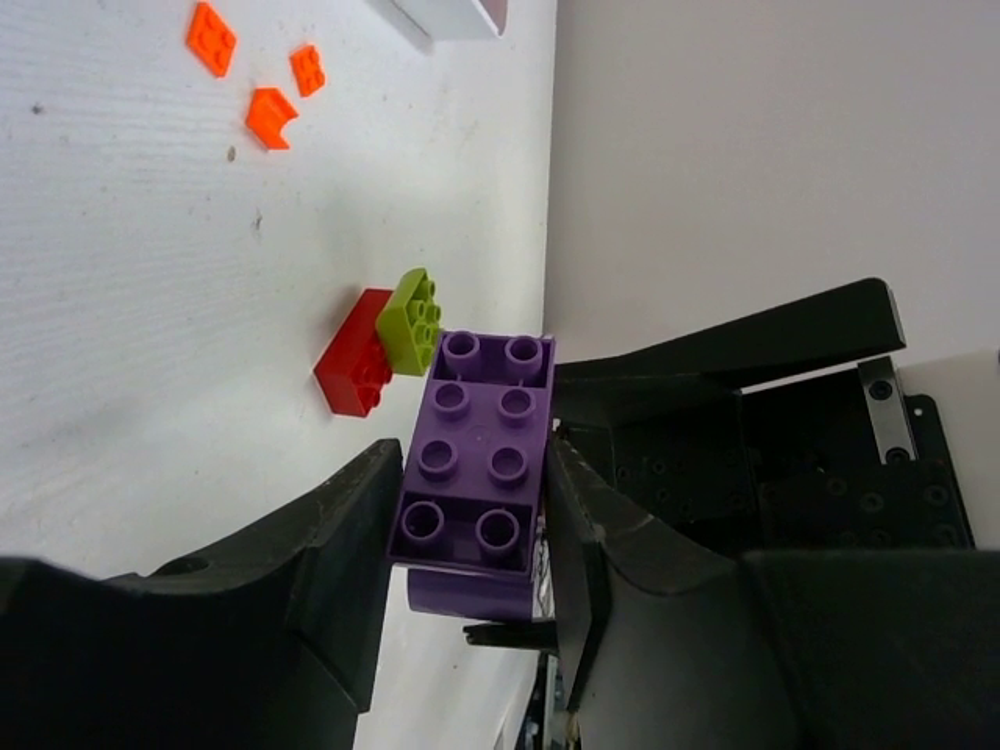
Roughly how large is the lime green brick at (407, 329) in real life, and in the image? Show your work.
Actual span ~ 5.5 cm
Edges: (403, 374), (413, 268)
Span in the image = sqrt((413 - 403)**2 + (374 - 268)**2) = 106 px
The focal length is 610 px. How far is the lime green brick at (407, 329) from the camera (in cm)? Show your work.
Depth = focal length * actual span / span in the image = 610 * 5.5 / 106 = 31.7 cm
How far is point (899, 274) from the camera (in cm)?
69.2
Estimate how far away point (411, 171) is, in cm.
36.4
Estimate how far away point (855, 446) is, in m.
0.190
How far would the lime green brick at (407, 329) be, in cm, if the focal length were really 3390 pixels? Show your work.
Depth = focal length * actual span / span in the image = 3390 * 5.5 / 106 = 175.9 cm
